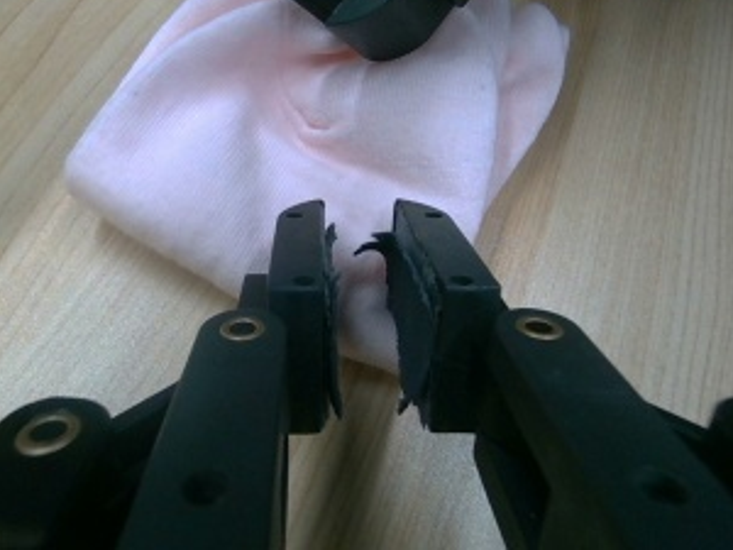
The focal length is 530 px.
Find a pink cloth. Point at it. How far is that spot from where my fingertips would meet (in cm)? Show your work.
Where the fingertips would meet: at (367, 266), depth ≈ 11.2 cm
Pink cloth: at (291, 123), depth ≈ 11.0 cm
Forward = object depth − fingertip depth = 11.0 − 11.2 = -0.2 cm
Right of the fingertips ≈ -1.6 cm
Down from the fingertips ≈ -3.0 cm
Distance = √(forward² + right² + down²) = √((-0.2)² + (-1.6)² + (-3.0)²) = 3.4 cm
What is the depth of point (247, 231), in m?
0.101
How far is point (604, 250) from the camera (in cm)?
12.5
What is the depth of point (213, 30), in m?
0.107
